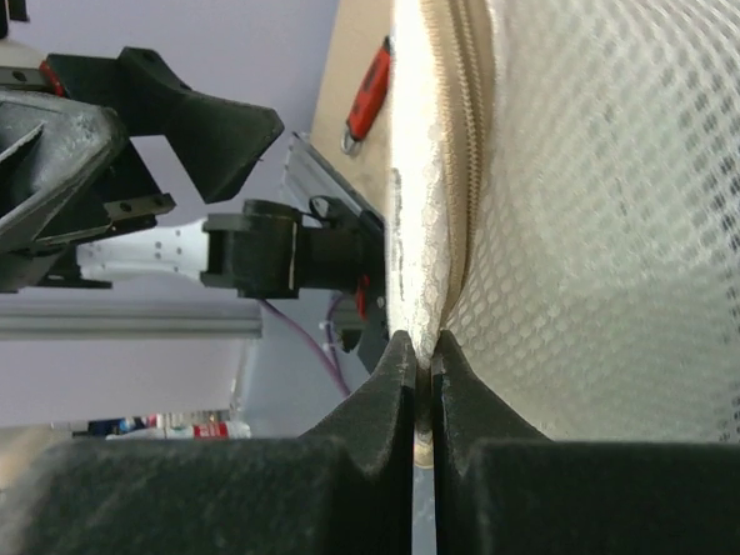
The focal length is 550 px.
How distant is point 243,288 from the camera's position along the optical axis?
487mm

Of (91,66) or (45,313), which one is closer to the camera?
(91,66)

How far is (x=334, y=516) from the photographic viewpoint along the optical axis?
0.118ft

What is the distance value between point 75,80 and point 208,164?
0.254ft

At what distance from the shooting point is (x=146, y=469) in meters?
0.035

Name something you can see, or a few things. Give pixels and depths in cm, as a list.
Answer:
- laundry bag [701,225]: 11.9 cm

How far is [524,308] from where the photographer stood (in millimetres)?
135

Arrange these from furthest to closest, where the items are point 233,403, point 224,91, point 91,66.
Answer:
point 233,403 → point 224,91 → point 91,66

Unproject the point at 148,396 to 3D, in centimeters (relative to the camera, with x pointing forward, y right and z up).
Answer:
(108.9, -42.2, -23.0)

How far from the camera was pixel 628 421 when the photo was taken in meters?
0.140

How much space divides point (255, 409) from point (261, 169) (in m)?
0.380

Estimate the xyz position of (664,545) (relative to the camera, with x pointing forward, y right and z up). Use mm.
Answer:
(29, 17, -15)

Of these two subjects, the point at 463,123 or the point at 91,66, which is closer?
the point at 463,123

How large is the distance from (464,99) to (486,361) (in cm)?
6.7

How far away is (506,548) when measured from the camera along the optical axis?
30 mm

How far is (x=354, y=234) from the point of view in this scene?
1.811ft

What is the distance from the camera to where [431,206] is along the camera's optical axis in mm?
117

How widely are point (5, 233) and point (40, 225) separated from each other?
0.039ft
